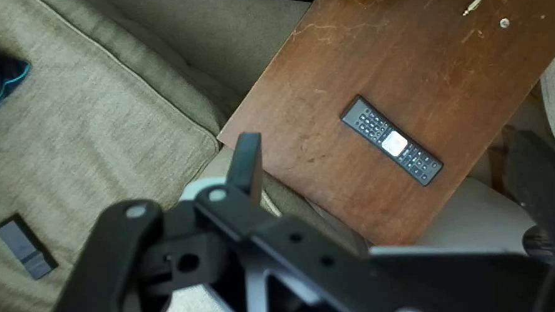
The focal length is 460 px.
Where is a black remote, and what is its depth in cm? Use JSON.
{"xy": [363, 116], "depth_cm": 74.5}
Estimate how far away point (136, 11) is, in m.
1.20
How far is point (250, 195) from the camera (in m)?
0.12
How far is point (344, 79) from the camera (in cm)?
74.9
